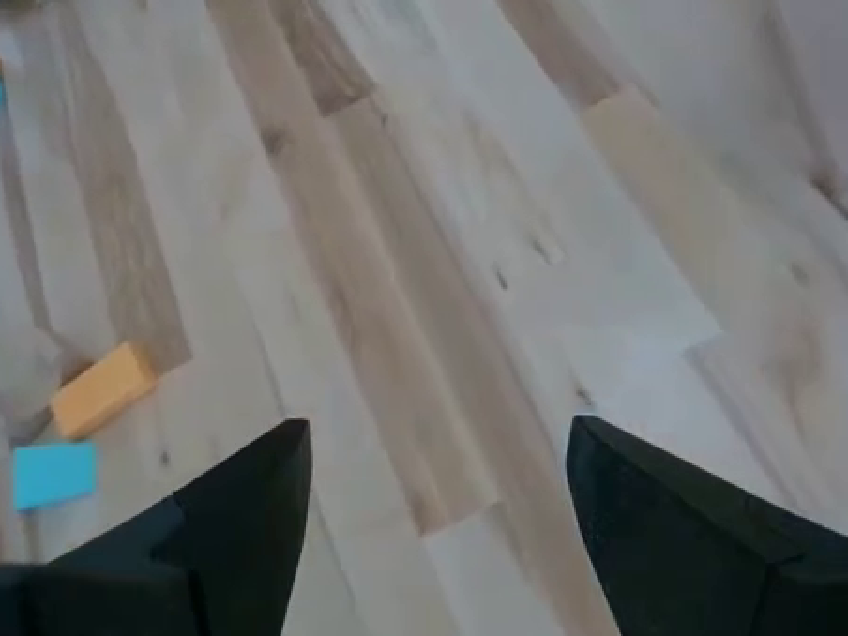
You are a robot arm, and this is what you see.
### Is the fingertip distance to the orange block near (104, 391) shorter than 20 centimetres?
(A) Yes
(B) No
(B) No

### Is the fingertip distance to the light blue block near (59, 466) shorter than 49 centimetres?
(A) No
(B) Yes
(B) Yes

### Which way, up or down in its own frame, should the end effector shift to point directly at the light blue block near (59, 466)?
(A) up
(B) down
(B) down

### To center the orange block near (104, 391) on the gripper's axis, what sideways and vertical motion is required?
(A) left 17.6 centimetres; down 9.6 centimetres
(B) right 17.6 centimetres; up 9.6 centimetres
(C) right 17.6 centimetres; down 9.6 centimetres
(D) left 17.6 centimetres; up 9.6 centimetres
(A) left 17.6 centimetres; down 9.6 centimetres

